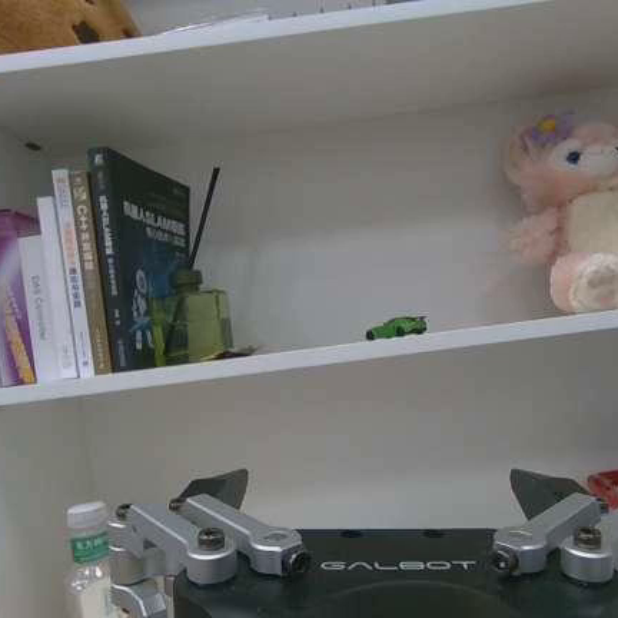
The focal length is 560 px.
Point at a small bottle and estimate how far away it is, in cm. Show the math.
Location: (200, 322)
Opposite edges: (174, 316), (229, 321)
Span in pixels = √((229 − 174)² + (321 − 316)²) = 55 px
Real span ≈ 6.8 cm
Depth = focal length × real span ÷ span in pixels = 560 × 6.8 ÷ 55 = 69.2 cm
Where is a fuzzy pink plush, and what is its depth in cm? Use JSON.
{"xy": [582, 178], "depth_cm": 69.9}
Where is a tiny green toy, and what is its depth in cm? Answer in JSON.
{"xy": [414, 322], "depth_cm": 67.0}
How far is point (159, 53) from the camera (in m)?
0.582
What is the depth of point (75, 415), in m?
0.808
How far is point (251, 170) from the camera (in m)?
0.820
